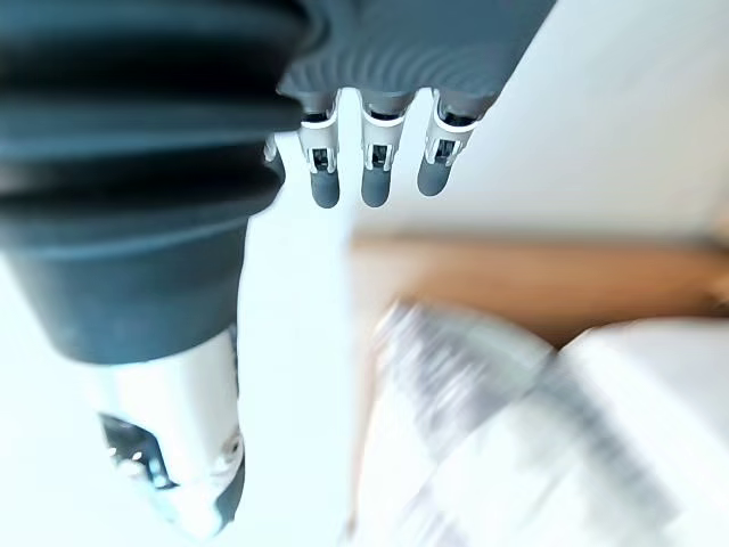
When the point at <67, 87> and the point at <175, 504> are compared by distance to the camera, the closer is the point at <67, 87>.
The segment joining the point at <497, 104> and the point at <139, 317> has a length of 50.6 cm.
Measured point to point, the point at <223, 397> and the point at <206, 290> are 2.9 cm apart.
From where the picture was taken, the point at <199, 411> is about 7.7 cm away.
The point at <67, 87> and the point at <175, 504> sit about 8.9 cm from each other.
